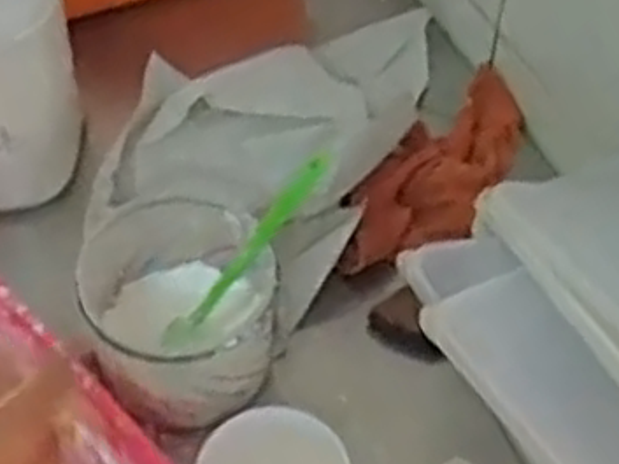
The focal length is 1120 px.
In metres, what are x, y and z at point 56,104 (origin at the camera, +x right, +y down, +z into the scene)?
(-0.180, -0.091, 0.796)

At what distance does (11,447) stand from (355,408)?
1.000ft

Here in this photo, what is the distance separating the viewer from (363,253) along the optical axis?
2.564 feet

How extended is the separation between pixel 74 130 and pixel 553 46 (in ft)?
1.19

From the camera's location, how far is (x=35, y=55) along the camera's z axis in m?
0.75

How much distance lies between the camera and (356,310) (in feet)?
2.57

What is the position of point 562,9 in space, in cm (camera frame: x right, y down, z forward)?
(17.8, -15.7, 79.0)

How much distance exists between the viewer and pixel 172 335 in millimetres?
739

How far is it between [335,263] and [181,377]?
0.15 meters

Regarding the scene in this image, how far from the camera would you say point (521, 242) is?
2.007 ft

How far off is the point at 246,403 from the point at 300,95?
253mm

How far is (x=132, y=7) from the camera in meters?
1.00

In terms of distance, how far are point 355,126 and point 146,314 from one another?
0.682 ft

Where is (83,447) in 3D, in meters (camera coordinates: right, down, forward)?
(-0.144, 0.137, 0.710)

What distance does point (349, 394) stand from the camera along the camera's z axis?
2.468 feet

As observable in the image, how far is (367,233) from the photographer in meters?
0.78

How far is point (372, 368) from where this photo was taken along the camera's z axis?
760 millimetres
